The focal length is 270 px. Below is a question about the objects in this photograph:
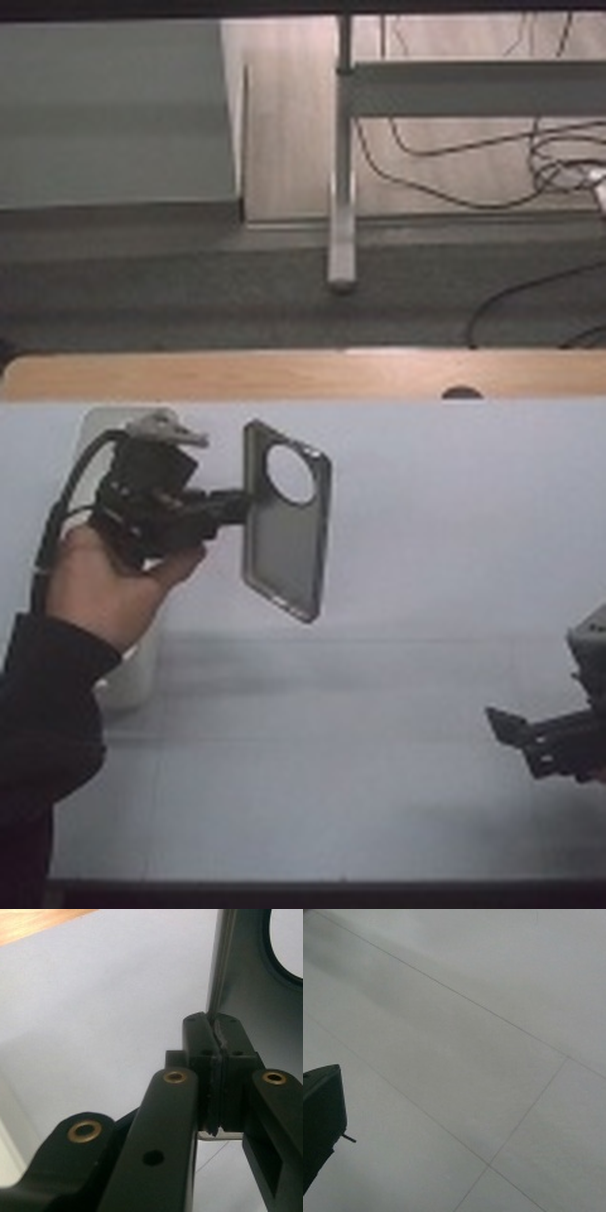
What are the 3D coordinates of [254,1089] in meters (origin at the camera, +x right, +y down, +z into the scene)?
(0.029, 0.008, 0.073)

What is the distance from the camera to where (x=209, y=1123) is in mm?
88

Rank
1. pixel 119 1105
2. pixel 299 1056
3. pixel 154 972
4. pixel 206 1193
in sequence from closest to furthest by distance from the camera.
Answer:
pixel 299 1056, pixel 206 1193, pixel 119 1105, pixel 154 972

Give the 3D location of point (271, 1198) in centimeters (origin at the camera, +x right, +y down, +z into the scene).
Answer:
(3.0, 3.5, 6.5)

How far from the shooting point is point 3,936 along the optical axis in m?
0.34

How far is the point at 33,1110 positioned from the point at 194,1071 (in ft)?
0.60

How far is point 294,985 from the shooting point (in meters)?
0.11

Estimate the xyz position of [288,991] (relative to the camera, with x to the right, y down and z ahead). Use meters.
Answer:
(0.059, -0.030, 0.110)

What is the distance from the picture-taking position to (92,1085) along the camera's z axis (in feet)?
0.80

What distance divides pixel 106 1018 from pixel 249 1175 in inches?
7.59

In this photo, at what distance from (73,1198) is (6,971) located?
0.30 metres

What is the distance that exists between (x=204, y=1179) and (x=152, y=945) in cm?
25.7

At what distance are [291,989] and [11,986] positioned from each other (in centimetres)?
26.4

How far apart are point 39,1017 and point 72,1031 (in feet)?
0.11

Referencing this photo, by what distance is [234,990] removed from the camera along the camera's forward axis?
10.9 cm

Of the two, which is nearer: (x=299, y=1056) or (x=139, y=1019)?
(x=299, y=1056)

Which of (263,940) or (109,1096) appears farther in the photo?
(109,1096)

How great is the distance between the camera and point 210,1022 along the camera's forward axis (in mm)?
117

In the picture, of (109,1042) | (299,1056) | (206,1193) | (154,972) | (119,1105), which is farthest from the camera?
(154,972)

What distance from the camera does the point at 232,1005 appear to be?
116 mm

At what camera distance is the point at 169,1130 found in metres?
0.06

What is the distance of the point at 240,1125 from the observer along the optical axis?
8.5 centimetres

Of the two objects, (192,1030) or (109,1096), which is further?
(109,1096)
